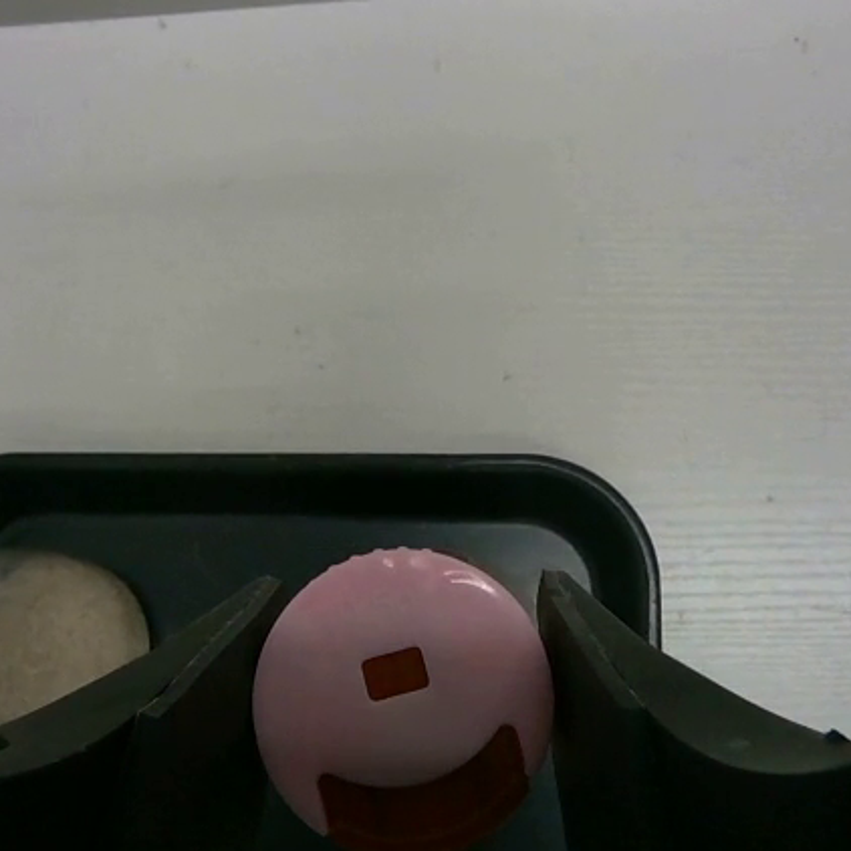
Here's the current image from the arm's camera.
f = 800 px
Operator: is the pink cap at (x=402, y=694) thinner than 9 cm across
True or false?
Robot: True
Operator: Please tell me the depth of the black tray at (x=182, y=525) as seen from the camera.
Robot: 26.8 cm
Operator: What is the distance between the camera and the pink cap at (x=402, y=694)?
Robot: 11.8 cm
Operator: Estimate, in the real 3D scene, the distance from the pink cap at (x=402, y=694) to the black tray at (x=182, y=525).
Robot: 17.1 cm
